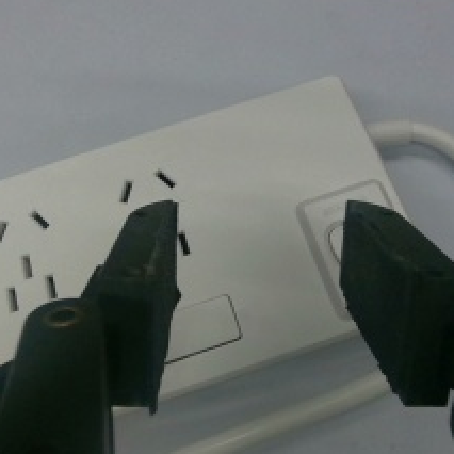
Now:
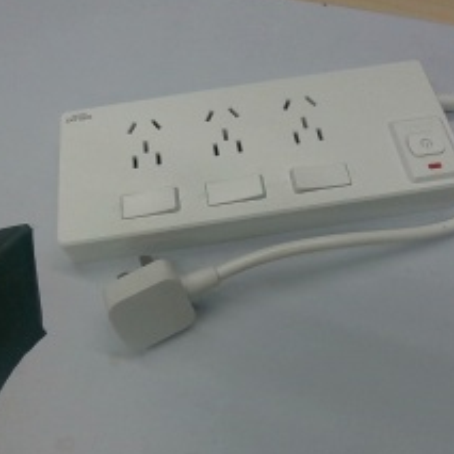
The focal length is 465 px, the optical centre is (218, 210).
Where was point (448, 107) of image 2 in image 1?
[393, 142]
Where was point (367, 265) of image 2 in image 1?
[290, 448]
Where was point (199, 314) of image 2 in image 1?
out of view
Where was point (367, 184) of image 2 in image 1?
[269, 334]
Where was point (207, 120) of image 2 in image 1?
out of view
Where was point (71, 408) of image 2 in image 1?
out of view
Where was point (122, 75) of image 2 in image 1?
out of view
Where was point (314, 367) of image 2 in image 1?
out of view
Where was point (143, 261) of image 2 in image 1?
out of view
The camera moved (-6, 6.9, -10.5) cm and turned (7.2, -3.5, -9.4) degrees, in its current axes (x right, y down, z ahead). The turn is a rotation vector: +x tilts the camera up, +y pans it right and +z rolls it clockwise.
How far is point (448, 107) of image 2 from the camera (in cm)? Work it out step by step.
Same point in image 1: (393, 142)
Lens distortion: small
Without the rotation = (393, 142) rotated by (-7.2, 3.5, 9.4) degrees = (429, 232)
Disparity in y = 232 - 107 = 125 px
Pixels from centre = 232 - 210 = 22 px
Depth = (focal length · move down - pixels from centre · move ahead) / disparity = (465 · 6.9 - 22 · (-10.5)) / 125 = (3208.5 - (-231)) / 125 = 3439.5 / 125 = 27.5 cm
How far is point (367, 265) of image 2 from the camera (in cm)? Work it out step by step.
Same point in image 1: (290, 448)
Lens distortion: small
Without the rotation = (290, 448) rotated by (-7.2, 3.5, 9.4) degrees = (278, 542)
Disparity in y = 542 - 265 = 277 px
Pixels from centre = 542 - 210 = 332 px
Depth = (focal length · move down - pixels from centre · move ahead) / disparity = (465 · 6.9 - 332 · (-10.5)) / 277 = (3208.5 - (-3486)) / 277 = 6694.5 / 277 = 24.2 cm
